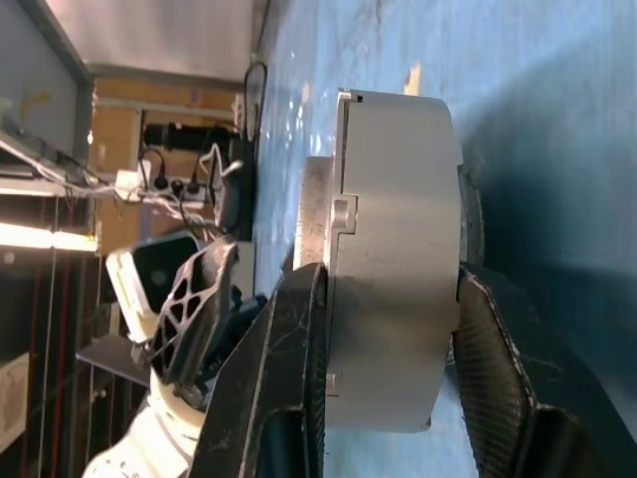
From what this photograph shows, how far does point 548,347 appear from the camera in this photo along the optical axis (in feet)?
0.22

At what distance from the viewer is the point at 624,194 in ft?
0.30

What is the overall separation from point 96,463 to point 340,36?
0.31 meters

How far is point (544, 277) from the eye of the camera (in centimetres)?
11.2

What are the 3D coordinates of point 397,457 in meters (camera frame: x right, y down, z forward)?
(0.031, 0.086, 0.186)

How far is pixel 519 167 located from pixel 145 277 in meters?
0.19

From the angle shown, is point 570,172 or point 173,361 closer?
point 570,172

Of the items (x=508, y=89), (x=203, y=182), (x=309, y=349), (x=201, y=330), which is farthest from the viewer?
(x=203, y=182)

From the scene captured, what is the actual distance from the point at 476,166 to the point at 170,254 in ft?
0.59

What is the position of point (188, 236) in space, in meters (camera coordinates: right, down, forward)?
(-0.080, -0.002, 0.292)

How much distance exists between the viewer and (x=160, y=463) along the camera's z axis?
0.25 m

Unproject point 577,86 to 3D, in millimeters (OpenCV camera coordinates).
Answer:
(60, -35, 105)

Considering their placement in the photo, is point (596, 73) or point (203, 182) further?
point (203, 182)

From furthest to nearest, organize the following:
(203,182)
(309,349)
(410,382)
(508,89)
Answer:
(203,182) > (508,89) > (410,382) > (309,349)

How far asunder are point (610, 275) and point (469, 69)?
8.4cm

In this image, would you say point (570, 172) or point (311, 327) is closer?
point (311, 327)

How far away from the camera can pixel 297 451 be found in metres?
0.06

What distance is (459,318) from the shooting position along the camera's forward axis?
8.9 cm

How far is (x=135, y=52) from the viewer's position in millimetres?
1036

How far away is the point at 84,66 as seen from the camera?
103.0cm

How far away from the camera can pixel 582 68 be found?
10.4 cm

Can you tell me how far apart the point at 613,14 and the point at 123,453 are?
294 mm

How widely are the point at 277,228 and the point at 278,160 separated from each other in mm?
88
